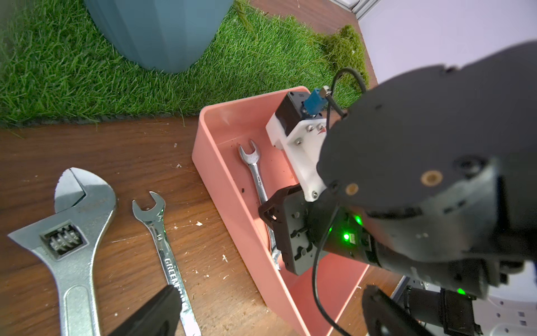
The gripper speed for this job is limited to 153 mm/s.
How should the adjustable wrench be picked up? Grip it firmly by the handle.
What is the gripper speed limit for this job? The gripper speed limit is 153 mm/s.
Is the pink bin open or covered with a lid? The pink bin is open at the top.
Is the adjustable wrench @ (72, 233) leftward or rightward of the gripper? Left.
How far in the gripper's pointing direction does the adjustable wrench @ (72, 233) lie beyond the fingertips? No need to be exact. 6 cm.
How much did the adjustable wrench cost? I can't tell the wrench's price from the photo.
